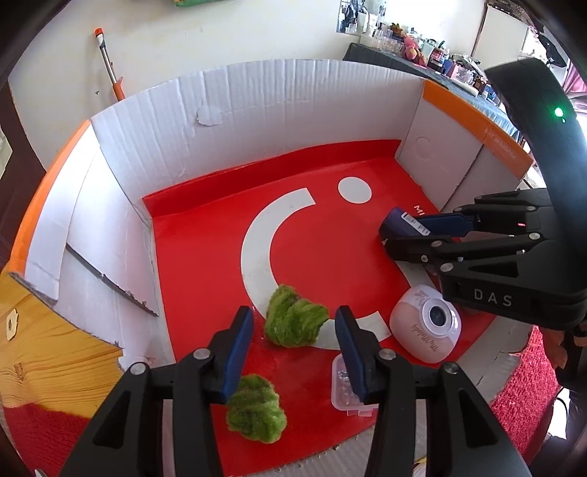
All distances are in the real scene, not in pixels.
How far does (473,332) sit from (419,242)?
92mm

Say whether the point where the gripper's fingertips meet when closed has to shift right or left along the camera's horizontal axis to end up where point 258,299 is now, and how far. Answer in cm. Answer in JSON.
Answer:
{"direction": "left", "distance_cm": 2.2}

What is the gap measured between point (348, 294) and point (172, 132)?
162 millimetres

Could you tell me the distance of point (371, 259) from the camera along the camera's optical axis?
161 millimetres

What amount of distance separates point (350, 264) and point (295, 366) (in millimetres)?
80

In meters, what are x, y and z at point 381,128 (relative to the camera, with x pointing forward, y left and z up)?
(0.182, -0.086, 0.123)

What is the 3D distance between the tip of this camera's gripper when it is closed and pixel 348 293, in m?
0.04

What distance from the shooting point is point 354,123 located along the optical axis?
0.17 m

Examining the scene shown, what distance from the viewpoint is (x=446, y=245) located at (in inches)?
4.34

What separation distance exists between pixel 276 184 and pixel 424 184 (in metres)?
0.15

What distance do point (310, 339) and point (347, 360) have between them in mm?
31

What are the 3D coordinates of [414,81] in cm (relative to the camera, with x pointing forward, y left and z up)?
(13.8, -11.1, 15.9)

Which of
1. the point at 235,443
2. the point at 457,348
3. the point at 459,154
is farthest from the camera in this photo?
the point at 459,154

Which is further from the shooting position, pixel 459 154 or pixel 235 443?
pixel 459 154

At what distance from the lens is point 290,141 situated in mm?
167

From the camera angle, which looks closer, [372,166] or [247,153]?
[247,153]

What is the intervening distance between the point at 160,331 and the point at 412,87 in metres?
0.29

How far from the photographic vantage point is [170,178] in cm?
14.5

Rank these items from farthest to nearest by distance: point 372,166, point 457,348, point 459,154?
1. point 372,166
2. point 459,154
3. point 457,348

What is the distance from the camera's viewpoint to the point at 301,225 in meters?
0.17

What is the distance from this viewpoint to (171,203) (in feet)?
0.52

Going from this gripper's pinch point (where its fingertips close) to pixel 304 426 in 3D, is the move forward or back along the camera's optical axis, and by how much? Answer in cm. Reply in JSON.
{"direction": "back", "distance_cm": 2.9}

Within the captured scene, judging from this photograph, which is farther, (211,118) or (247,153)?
(247,153)

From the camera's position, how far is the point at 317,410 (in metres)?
0.11

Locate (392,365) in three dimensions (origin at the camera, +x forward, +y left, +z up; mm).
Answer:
(68, -36, -40)

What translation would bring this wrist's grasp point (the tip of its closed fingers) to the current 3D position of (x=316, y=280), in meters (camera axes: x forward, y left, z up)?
(0.020, -0.015, 0.017)

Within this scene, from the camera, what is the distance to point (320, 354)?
0.411 ft
